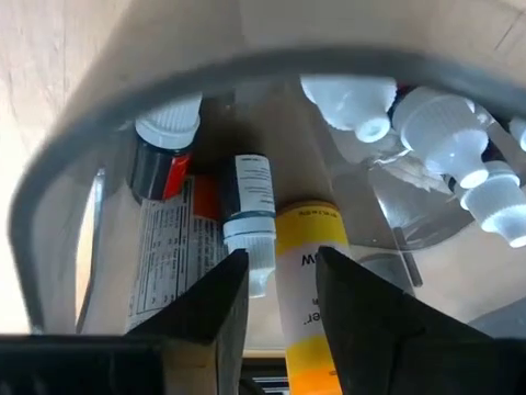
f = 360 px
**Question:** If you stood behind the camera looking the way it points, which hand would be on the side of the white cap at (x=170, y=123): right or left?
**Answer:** left

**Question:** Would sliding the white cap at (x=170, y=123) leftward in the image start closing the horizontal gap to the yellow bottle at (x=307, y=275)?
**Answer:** no

